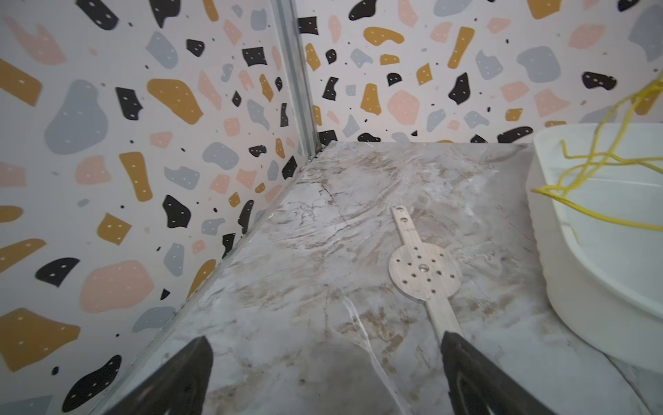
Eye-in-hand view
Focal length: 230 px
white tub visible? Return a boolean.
True
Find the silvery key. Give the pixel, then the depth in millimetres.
There isn't a silvery key in this view.
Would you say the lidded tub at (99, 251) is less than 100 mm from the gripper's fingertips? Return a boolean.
I don't see a lidded tub.
